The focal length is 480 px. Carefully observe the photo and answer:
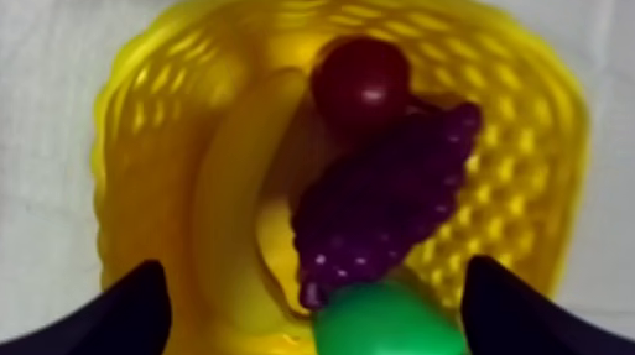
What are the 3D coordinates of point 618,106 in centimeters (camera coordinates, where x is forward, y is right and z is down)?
(28.3, 20.8, -4.8)

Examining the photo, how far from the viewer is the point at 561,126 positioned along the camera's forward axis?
0.596ft

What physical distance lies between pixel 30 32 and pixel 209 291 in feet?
0.545

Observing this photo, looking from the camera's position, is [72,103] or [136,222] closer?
[136,222]

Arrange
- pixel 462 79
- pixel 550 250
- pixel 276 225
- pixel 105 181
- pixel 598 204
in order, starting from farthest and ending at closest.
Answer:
pixel 598 204 → pixel 276 225 → pixel 462 79 → pixel 550 250 → pixel 105 181

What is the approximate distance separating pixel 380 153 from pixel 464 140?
41 mm

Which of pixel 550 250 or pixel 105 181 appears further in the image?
pixel 550 250

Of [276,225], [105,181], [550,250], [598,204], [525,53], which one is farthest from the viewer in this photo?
[598,204]

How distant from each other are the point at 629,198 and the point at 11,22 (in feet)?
1.368

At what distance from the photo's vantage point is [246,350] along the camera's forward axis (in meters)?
0.268

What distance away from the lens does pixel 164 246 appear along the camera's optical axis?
203 mm

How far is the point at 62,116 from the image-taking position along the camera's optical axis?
224mm

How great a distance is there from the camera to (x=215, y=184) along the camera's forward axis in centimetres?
23.2

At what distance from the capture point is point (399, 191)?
0.211 m

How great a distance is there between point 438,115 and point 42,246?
223 millimetres

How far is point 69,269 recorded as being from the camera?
24.3 centimetres

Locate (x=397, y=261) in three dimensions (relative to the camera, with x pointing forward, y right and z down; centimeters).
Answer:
(23.1, 3.9, 4.1)

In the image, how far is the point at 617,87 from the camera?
0.280 meters

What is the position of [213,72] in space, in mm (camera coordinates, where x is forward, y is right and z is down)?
(223, -50, -50)

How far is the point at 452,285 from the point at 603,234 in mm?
148

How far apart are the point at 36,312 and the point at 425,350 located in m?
0.223

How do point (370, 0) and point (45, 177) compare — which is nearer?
point (370, 0)

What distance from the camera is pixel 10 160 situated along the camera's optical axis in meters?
0.223
